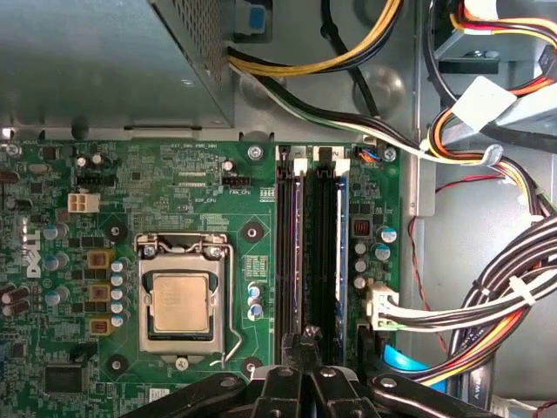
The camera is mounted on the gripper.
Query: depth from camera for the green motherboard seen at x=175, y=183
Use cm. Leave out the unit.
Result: 18.8
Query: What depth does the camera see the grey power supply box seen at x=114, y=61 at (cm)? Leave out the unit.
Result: 10.2
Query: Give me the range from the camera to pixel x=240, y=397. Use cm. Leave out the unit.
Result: 9.3
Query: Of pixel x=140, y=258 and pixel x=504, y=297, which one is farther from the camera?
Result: pixel x=140, y=258
